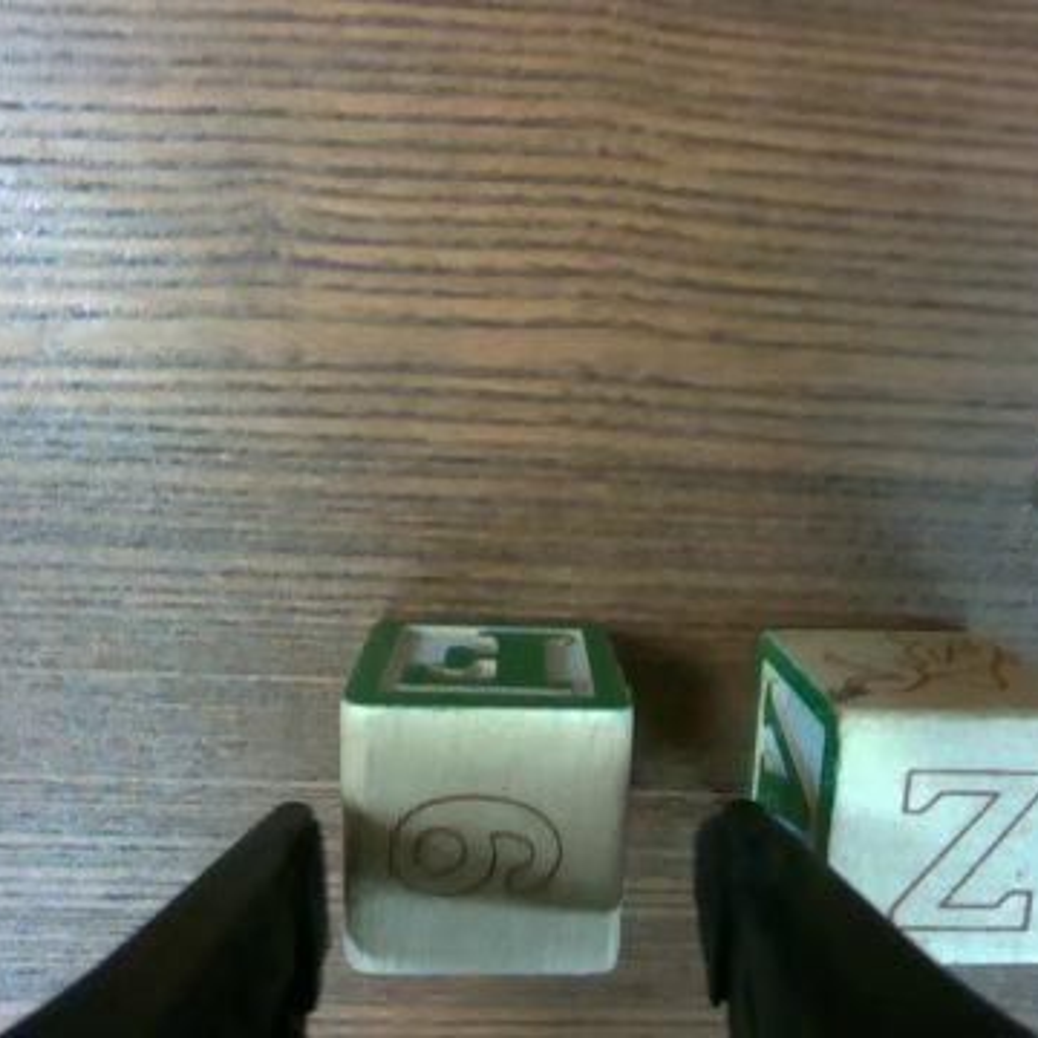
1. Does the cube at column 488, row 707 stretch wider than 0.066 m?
Nope.
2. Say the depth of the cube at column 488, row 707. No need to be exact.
4 in.
